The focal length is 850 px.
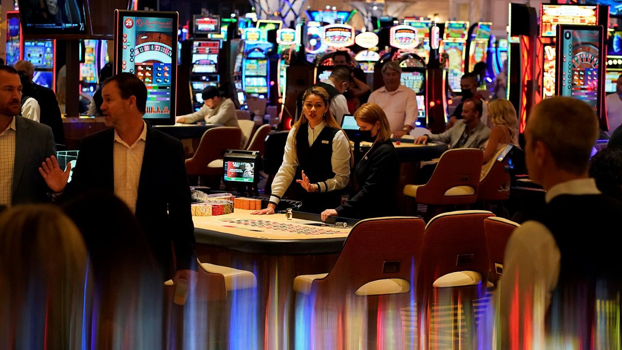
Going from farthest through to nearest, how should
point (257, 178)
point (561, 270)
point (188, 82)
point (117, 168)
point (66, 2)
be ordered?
point (188, 82)
point (66, 2)
point (257, 178)
point (117, 168)
point (561, 270)

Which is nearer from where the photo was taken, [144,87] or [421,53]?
[144,87]

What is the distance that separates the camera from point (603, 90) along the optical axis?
869 cm

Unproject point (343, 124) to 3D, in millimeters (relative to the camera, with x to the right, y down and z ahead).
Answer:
(249, -391, 6566)

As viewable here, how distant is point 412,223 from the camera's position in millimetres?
3408

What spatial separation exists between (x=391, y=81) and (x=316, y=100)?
3.91m

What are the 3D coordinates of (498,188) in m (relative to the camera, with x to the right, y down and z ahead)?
(1.55, 0.11, 7.05)

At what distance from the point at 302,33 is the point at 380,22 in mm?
2442

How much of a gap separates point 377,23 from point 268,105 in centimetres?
268

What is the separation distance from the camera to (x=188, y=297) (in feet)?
10.9

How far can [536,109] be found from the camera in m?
1.64

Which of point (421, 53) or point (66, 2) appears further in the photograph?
point (421, 53)

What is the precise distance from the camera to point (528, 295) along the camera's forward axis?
1.46 meters

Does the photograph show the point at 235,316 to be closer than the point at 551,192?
No

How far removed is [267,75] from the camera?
53.1ft

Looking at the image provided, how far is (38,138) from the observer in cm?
323

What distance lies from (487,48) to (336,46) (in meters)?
4.61

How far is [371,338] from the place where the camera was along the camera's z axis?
3.83m

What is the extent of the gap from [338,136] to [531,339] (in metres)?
3.31

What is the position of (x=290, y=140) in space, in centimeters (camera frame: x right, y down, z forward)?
(-12, -20, 494)

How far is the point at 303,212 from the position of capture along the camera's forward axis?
4359 mm

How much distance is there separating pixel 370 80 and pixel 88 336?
12.4 meters

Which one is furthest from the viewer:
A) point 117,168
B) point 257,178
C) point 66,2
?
point 66,2
